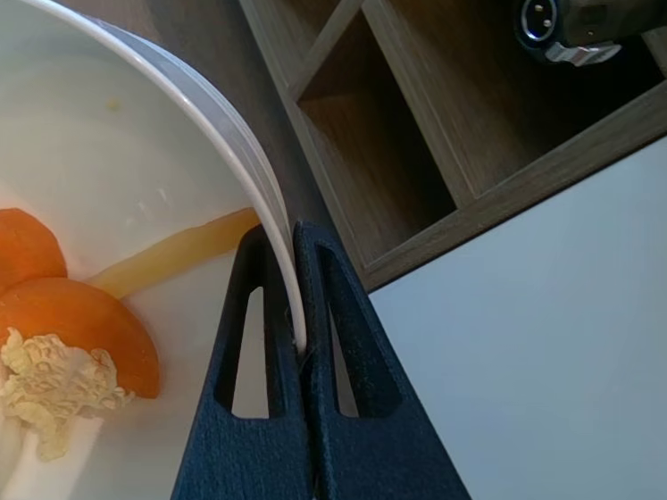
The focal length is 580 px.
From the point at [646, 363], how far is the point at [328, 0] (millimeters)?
472
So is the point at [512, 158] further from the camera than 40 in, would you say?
no
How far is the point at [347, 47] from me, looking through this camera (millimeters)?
471
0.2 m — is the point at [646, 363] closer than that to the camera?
no
